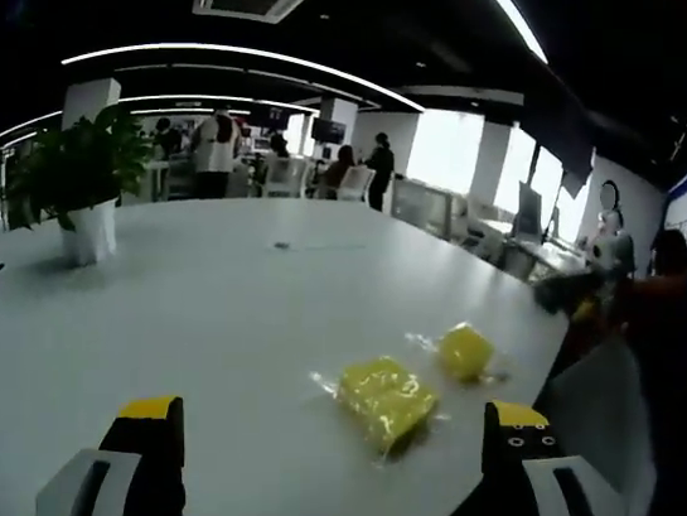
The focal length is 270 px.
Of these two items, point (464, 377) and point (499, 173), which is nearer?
point (464, 377)

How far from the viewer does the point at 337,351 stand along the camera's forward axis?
1.080 feet

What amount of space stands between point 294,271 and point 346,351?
0.233 metres

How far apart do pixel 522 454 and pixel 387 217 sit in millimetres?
1203

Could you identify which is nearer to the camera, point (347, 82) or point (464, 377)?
point (464, 377)

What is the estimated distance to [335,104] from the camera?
5.703m

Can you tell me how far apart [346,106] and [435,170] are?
275.6 centimetres

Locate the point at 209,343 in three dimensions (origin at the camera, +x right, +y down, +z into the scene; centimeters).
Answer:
(-16.5, 10.4, 28.8)

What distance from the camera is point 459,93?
3.627 m

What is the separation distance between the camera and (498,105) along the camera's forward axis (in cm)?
350.4

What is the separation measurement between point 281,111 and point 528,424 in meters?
3.646

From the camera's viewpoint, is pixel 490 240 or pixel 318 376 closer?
pixel 318 376

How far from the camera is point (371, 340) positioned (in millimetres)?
366

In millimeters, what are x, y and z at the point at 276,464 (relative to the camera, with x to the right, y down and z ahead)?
(-55, 173, 170)

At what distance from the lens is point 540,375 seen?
0.331m

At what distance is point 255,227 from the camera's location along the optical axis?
2.392ft

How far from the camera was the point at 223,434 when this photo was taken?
184 millimetres

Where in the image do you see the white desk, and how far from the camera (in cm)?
[169, 302], 34.1 cm
